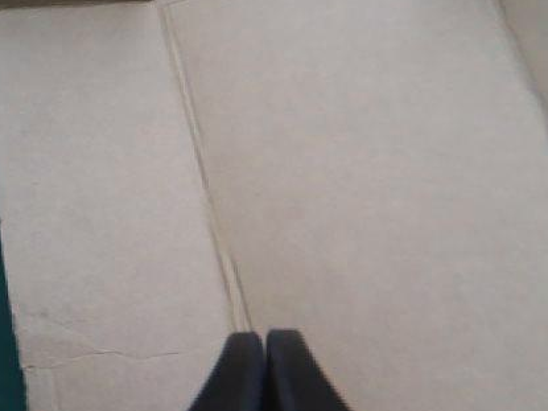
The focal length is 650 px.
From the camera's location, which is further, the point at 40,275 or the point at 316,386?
the point at 40,275

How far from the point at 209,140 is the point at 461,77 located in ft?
0.455

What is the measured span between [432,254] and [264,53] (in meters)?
0.143

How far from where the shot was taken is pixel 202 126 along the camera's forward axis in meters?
0.355

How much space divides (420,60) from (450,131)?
0.044 metres

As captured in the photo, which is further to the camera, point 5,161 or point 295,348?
point 5,161

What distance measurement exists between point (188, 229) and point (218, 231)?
16 mm

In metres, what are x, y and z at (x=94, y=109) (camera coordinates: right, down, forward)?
(-0.100, -0.054, 0.363)

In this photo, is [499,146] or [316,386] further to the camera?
[499,146]

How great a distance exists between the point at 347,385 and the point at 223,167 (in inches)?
5.03

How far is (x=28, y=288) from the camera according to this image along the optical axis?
335 millimetres

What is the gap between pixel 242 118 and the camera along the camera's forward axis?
35.5 centimetres

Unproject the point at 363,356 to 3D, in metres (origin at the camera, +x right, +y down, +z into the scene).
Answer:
(0.043, 0.072, 0.315)

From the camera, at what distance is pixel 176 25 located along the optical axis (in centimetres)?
37.4

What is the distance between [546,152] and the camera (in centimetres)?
33.7

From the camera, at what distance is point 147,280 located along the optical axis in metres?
0.332

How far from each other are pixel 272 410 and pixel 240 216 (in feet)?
0.809

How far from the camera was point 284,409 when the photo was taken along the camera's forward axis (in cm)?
8.9

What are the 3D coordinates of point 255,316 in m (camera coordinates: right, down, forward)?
(-0.009, 0.055, 0.324)

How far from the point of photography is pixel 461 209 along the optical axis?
1.089 ft

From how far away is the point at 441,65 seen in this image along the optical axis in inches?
13.96
